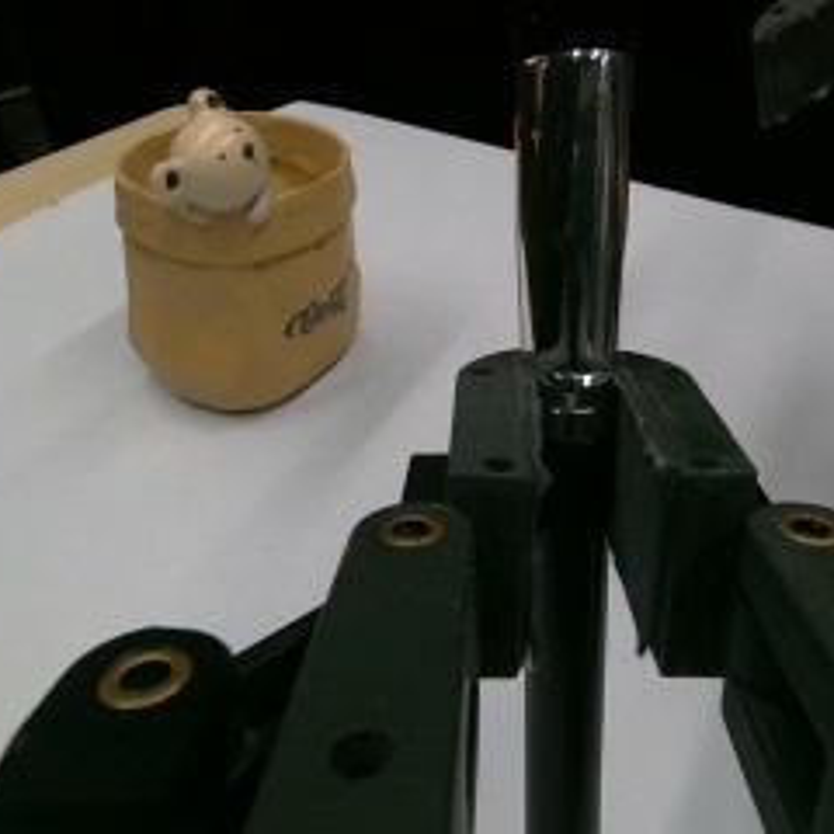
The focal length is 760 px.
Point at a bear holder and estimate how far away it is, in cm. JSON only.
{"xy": [234, 213], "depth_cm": 21.9}
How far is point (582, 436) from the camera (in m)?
0.090
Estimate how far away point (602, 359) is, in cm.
9.0
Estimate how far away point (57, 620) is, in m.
0.204
